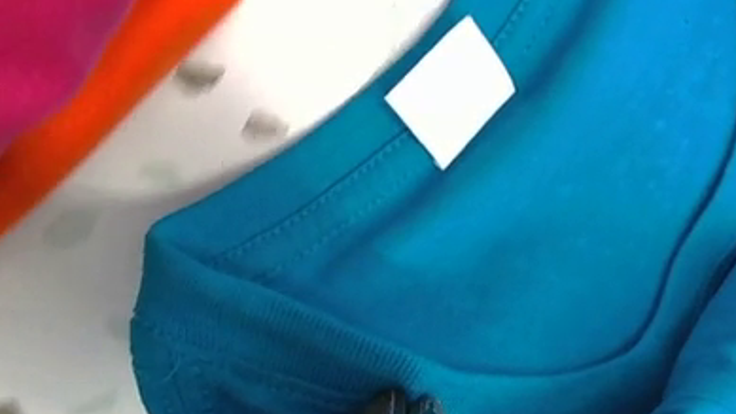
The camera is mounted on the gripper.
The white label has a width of 2.7 centimetres.
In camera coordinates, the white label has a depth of 16.8 centimetres.
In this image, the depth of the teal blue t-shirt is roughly 22.0 centimetres.
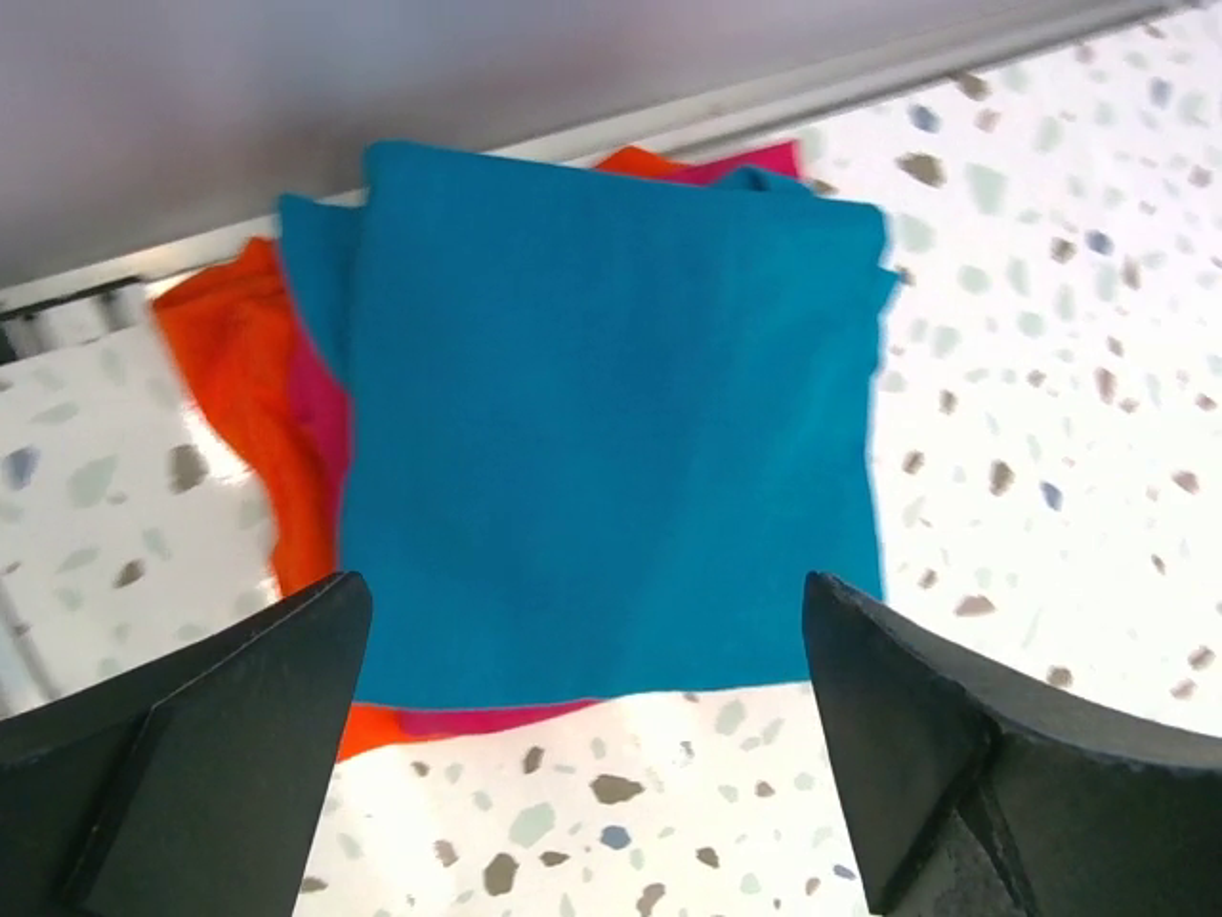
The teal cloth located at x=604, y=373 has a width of 21.0 centimetres.
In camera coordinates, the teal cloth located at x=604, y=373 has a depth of 28.4 centimetres.
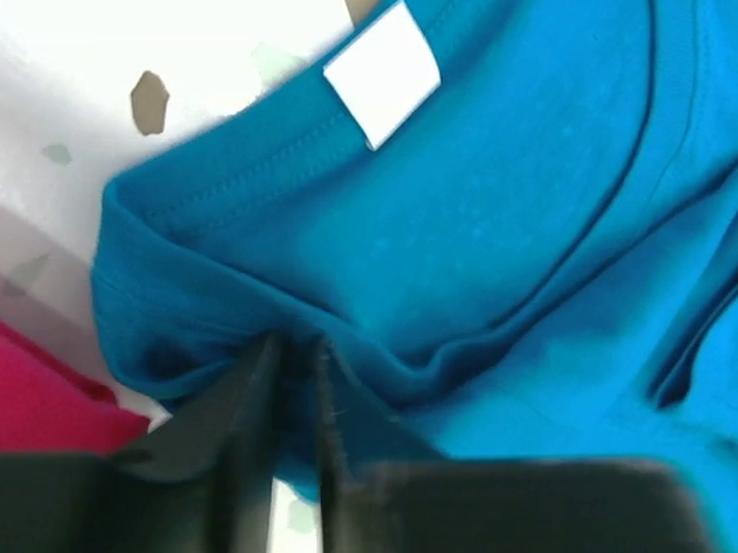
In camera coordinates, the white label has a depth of 13.5 centimetres.
